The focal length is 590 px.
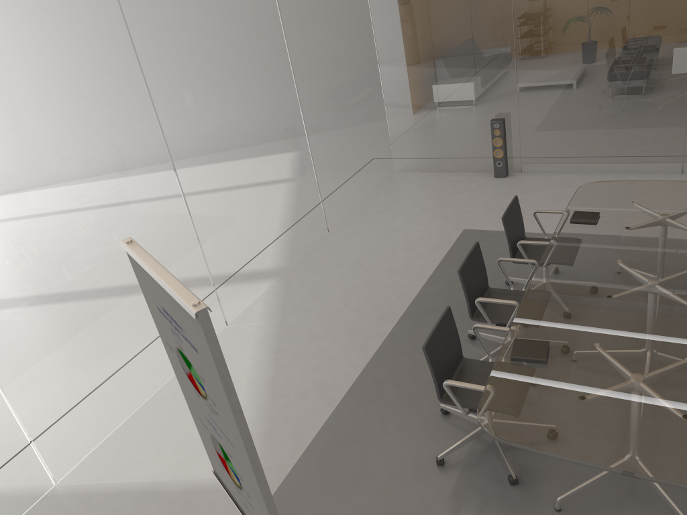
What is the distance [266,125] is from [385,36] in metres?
2.50

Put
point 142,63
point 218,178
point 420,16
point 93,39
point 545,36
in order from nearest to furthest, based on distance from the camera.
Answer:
point 93,39
point 142,63
point 218,178
point 545,36
point 420,16

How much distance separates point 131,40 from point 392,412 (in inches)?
126

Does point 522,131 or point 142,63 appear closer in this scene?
point 142,63

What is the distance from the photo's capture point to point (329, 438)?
3.90 metres

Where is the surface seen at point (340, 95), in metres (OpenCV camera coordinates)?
(-0.03, -1.85, 6.78)

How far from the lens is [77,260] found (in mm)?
4022

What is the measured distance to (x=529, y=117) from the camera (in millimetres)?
6902

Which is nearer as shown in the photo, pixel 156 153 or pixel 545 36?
pixel 156 153

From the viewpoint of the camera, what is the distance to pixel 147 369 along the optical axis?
4625 mm

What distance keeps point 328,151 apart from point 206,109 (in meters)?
1.94

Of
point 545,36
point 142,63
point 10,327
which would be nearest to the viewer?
point 10,327

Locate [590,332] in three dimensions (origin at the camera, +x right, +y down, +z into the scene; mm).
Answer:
(1337, 409, 3226)

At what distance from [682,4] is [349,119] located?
3519mm

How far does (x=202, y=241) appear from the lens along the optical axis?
5034 millimetres

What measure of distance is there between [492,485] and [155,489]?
210 centimetres

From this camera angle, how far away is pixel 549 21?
6.31m

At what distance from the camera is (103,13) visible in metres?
4.05

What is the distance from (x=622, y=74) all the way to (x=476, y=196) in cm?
196

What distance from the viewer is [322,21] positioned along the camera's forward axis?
635 cm

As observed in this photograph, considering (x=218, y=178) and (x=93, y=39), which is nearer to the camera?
(x=93, y=39)

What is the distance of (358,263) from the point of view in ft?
19.7

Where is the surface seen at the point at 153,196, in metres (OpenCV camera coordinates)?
(-1.45, -0.47, 4.54)
